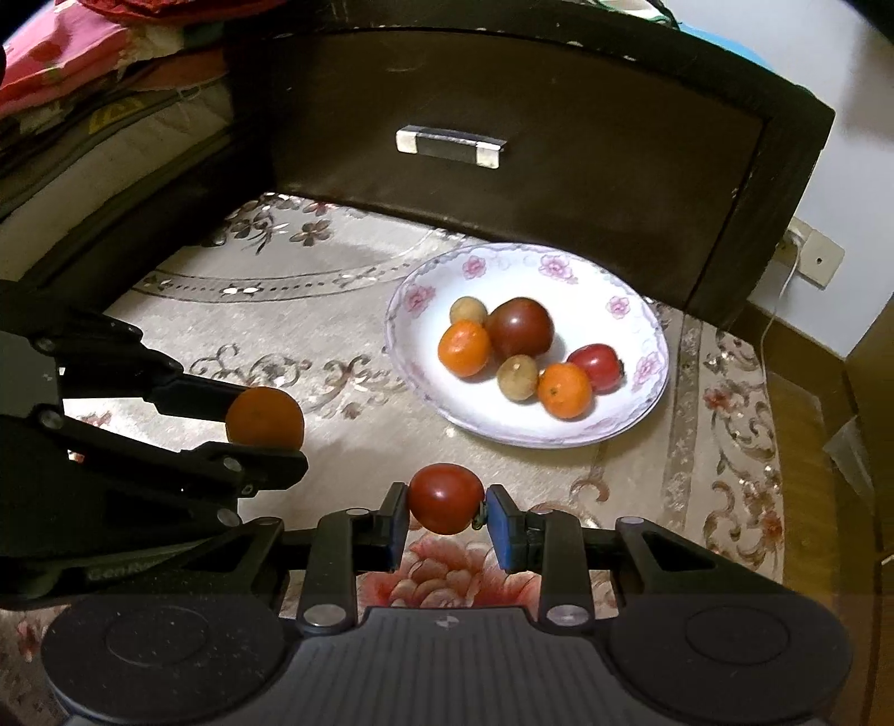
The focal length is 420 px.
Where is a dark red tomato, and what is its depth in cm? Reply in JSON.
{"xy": [445, 497], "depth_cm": 13.2}
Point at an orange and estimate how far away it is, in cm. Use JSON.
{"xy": [464, 349], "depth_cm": 24.0}
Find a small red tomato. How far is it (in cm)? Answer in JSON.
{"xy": [597, 359], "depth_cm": 23.6}
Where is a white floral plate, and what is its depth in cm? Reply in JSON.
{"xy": [591, 306], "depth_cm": 29.4}
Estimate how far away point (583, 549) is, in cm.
7.7
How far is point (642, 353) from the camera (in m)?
0.254
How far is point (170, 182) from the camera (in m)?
0.327
